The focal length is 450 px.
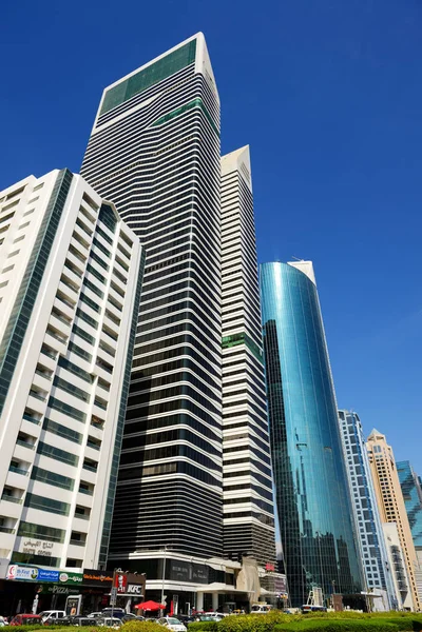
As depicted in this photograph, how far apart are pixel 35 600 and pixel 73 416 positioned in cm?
2341

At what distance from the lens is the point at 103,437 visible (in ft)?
231

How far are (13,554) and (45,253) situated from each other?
1666 inches

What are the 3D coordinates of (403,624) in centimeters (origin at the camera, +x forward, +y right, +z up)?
(3616, 1543, -2473)

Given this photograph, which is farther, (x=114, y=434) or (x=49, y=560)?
(x=114, y=434)

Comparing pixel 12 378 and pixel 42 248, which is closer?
pixel 12 378

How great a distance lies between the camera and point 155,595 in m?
71.6

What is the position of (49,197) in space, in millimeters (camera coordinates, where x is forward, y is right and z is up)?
(78312, -28107, 20600)

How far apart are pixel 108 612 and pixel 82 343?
38213mm

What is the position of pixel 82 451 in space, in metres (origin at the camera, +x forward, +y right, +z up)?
(65.88, -18.71, -19.79)

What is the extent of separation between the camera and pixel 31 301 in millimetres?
65938

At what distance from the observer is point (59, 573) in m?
55.1

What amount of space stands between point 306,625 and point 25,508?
4027cm

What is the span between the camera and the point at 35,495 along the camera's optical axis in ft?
188

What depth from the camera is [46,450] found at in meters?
60.8

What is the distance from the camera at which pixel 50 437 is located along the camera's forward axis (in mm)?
61750

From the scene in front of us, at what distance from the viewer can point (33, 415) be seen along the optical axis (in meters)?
60.8

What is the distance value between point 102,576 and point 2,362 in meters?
31.8

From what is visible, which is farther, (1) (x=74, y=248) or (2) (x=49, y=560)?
(1) (x=74, y=248)

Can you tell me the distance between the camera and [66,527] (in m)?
60.2

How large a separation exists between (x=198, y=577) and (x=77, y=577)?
29.7 metres
